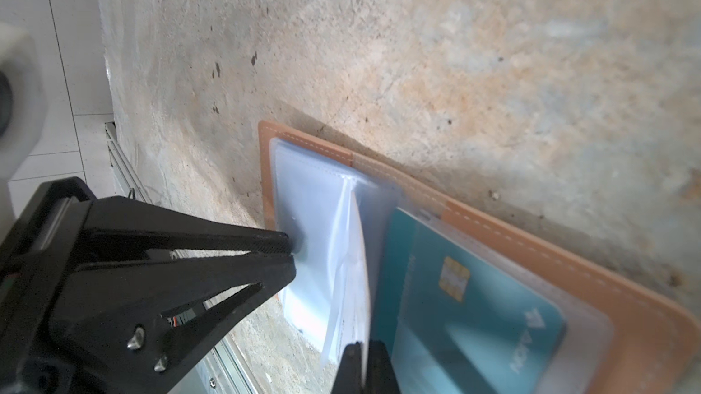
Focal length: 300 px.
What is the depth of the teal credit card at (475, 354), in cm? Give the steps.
Real size ≈ 5.5 cm
Endpoints: (375, 305), (536, 385)
Size in the image = √((536 − 375)² + (385 − 305)²) = 180 px
Depth = focal length × real size / size in the image = 300 × 5.5 / 180 = 9.2 cm
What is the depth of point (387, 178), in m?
0.117
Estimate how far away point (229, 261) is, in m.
0.140
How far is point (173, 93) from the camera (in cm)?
27.1
